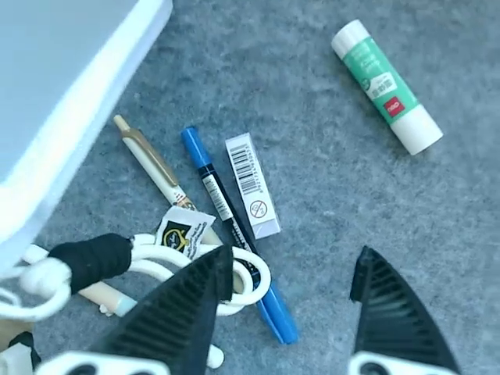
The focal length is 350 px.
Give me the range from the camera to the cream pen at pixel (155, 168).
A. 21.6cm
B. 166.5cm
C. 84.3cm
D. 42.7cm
A
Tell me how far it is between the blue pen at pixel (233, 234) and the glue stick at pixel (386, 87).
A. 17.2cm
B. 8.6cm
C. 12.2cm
C
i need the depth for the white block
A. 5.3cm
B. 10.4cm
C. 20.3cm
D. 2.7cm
C
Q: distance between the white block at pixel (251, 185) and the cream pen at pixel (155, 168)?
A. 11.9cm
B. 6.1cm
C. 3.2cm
B
